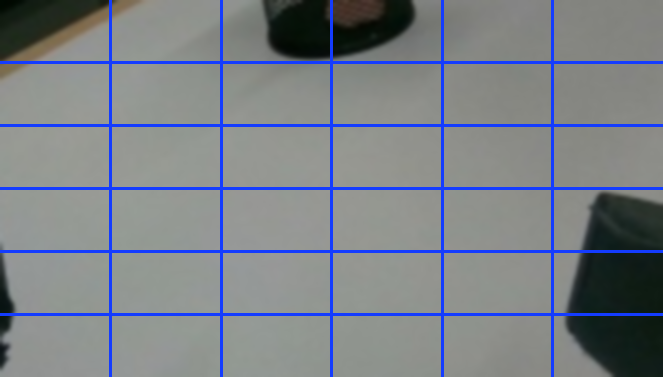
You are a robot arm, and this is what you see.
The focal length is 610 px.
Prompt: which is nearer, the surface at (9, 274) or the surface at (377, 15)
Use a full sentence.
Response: Of the two, the surface at (9, 274) and the surface at (377, 15), the one nearest the camera is the surface at (9, 274).

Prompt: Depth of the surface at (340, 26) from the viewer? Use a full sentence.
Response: The distance between the camera and the surface at (340, 26) comes out to 32.5 cm.

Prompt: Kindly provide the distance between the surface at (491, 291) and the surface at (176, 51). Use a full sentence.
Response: The distance separating the surface at (491, 291) and the surface at (176, 51) is roughly 27.2 cm.

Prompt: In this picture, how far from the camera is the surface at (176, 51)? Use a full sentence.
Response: Seen from the camera, the surface at (176, 51) lies at a depth of 37.9 cm.

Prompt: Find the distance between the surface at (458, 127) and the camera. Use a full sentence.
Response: The surface at (458, 127) appears at a camera distance of 25.4 cm.

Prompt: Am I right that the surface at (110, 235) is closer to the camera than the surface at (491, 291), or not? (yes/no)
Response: No.

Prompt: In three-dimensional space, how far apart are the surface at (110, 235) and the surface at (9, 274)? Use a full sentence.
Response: From the surface at (110, 235) to the surface at (9, 274) it is 4.2 cm.

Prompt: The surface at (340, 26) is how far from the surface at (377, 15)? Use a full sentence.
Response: The 3D distance between the surface at (377, 15) and the surface at (340, 26) comes to 1.9 cm.

